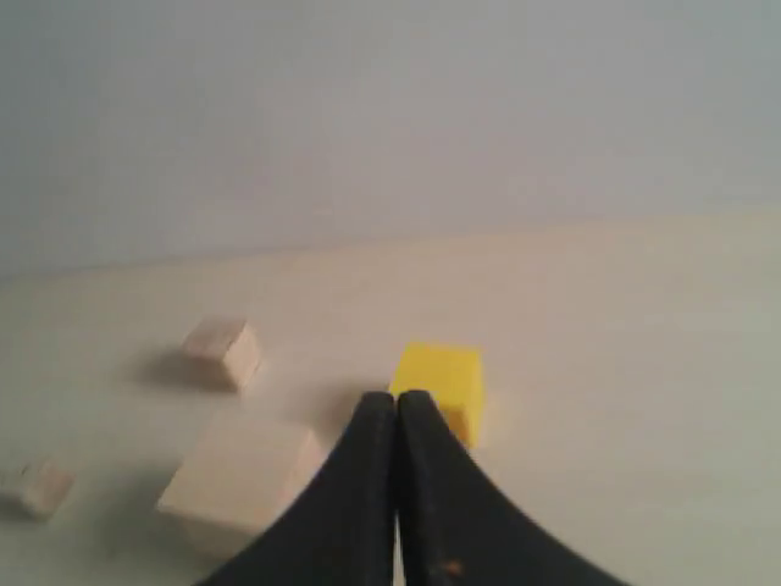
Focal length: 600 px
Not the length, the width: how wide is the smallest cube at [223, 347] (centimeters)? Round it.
Best guess: 7 centimeters.

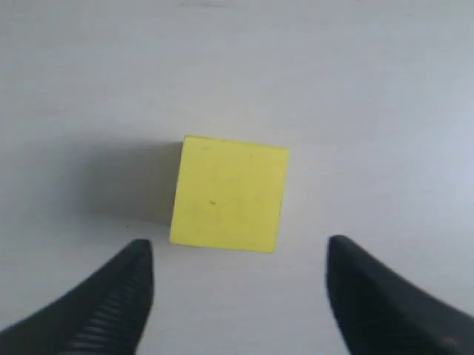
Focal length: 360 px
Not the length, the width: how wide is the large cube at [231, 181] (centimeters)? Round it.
Best guess: 6 centimeters.

